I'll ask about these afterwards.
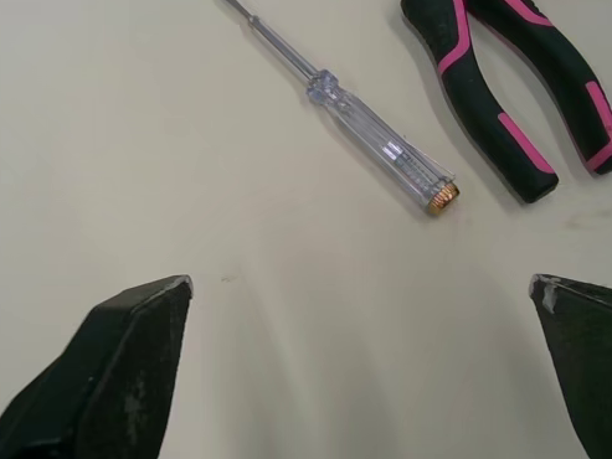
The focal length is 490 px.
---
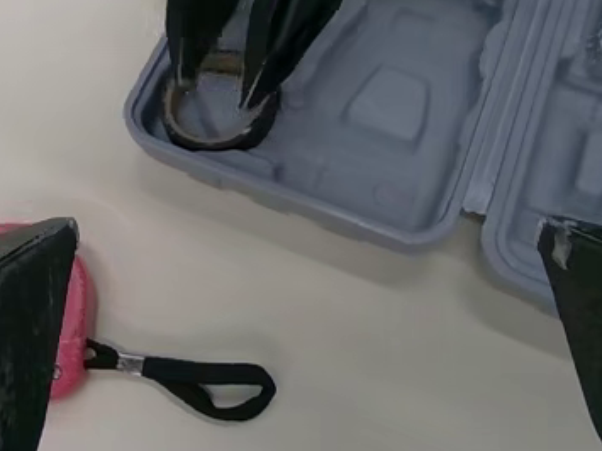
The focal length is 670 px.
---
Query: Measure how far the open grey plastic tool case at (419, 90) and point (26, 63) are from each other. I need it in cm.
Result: about 15.4 cm
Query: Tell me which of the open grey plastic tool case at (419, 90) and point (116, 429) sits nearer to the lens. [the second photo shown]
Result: point (116, 429)
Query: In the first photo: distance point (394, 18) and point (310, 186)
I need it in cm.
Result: about 8.1 cm
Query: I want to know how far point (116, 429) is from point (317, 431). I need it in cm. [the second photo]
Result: about 6.3 cm
